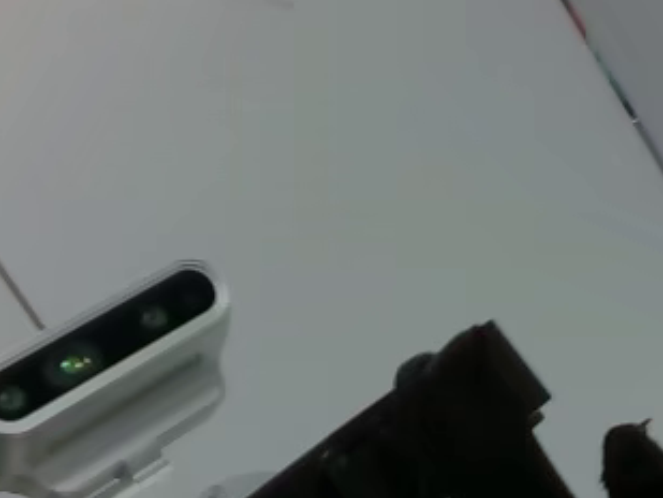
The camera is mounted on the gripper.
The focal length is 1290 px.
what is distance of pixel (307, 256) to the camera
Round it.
roughly 0.91 meters
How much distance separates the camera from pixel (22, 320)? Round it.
roughly 0.87 meters
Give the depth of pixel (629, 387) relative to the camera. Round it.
roughly 0.96 meters
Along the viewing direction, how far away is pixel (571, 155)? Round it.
roughly 0.95 meters
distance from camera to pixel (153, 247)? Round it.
roughly 0.89 meters
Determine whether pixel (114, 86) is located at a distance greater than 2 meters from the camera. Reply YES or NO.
NO
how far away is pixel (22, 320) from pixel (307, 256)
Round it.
roughly 0.19 meters
